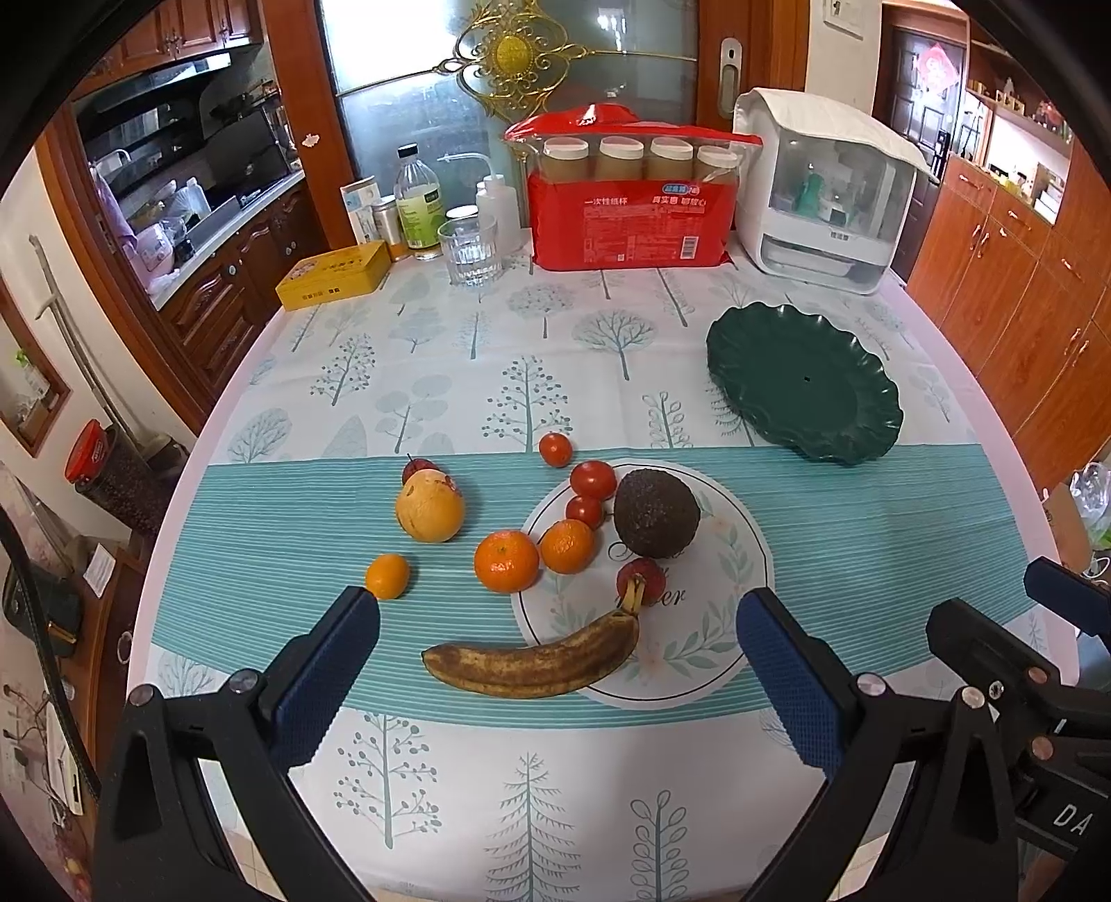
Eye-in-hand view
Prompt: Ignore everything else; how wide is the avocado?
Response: 6.2cm

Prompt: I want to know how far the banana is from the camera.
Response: 24.1cm

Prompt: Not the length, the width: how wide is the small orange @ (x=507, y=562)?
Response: 4.6cm

